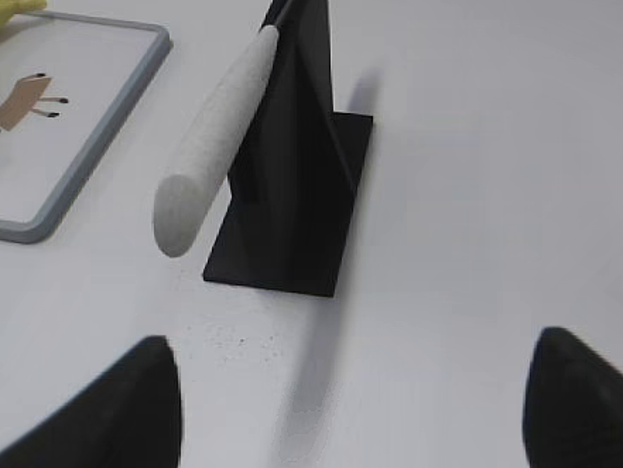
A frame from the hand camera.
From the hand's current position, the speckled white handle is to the left.
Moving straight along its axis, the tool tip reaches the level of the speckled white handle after sixteen centimetres.
